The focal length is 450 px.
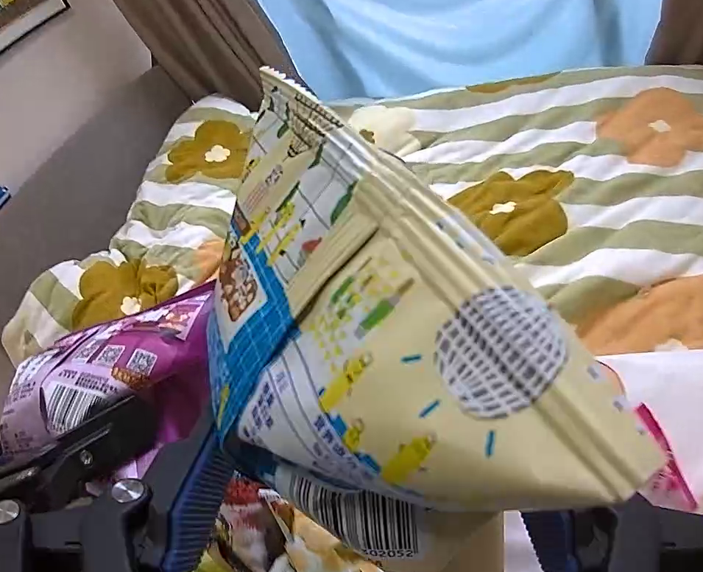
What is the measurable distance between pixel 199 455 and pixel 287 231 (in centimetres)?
5.0

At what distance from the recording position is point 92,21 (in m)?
1.197

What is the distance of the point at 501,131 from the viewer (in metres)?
0.905

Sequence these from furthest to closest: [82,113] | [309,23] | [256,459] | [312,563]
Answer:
[309,23] → [82,113] → [312,563] → [256,459]

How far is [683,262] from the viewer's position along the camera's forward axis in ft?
1.737

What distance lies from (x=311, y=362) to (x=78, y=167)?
1421mm

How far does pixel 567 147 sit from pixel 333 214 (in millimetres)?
862

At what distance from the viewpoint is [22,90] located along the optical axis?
101.1 cm

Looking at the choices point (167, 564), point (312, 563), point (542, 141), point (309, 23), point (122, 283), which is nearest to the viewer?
point (167, 564)

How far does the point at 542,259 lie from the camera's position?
0.643 meters

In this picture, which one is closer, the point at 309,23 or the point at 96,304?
the point at 96,304

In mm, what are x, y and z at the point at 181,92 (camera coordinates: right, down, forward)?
(-627, -705, 1470)

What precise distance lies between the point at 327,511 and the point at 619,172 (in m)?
0.808

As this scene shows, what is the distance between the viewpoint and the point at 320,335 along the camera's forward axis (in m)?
0.071

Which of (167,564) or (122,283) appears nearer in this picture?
(167,564)

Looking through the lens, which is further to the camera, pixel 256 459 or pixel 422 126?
pixel 422 126

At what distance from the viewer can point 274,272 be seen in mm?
83

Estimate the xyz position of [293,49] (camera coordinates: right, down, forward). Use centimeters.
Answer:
(-21.0, -83.3, 143.3)

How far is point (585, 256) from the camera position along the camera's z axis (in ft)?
2.000

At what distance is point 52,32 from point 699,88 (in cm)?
183.3

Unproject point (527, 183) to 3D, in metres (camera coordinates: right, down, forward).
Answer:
(0.320, -0.188, 0.768)

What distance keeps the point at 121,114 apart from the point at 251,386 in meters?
1.536

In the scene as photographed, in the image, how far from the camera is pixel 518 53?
1.185m
